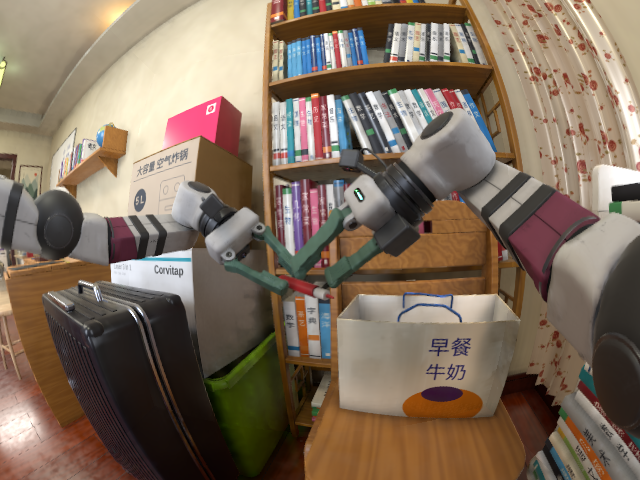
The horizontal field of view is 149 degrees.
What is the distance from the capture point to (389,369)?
355 mm

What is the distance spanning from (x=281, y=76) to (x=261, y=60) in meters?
0.44

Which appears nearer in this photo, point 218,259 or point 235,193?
point 218,259

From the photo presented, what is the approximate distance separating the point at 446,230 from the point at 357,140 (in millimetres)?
499

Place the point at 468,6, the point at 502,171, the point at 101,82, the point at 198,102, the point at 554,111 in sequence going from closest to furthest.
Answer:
the point at 502,171
the point at 468,6
the point at 554,111
the point at 198,102
the point at 101,82

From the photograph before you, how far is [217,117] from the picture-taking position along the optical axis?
0.75 meters

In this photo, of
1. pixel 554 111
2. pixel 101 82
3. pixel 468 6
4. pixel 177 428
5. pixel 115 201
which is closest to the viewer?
pixel 177 428

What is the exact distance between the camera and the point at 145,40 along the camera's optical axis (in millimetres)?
1184

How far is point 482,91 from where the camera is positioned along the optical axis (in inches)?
24.12

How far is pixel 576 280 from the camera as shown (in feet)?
0.21

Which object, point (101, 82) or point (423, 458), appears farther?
point (101, 82)

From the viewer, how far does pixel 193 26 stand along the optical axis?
1.04 metres

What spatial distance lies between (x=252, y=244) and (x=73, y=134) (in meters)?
2.82

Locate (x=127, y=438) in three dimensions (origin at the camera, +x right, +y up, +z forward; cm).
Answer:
(-36.2, -37.3, 24.7)

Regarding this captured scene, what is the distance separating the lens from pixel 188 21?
3.454ft

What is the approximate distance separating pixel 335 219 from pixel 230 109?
2.770 feet

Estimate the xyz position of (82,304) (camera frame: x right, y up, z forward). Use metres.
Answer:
(-0.477, -0.130, 0.315)

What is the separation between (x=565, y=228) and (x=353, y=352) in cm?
35.5

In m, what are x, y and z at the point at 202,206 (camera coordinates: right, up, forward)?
(-0.142, 0.040, 0.271)

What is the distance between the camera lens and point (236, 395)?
1.767 ft

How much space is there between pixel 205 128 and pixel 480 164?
0.88 meters

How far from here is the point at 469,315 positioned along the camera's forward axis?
419 millimetres

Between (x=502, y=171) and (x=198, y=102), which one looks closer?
(x=502, y=171)
